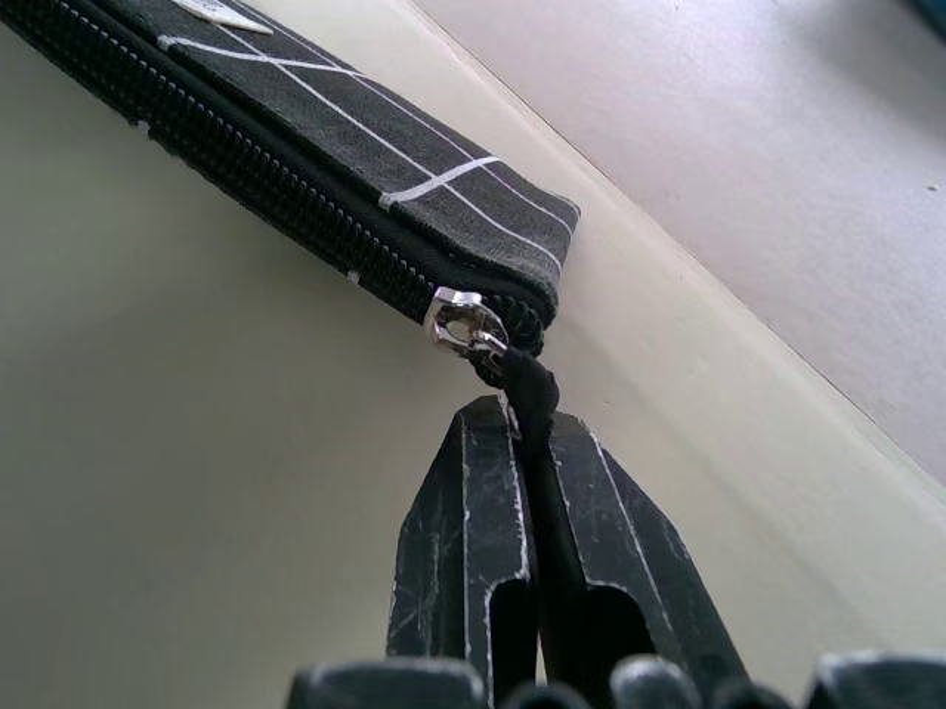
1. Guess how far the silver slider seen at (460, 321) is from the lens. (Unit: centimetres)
about 8.9 centimetres
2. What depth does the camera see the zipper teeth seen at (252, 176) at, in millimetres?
about 87 millimetres
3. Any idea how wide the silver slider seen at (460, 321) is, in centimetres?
about 1.3 centimetres
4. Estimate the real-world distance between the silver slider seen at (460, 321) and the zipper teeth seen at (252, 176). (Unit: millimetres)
about 38 millimetres
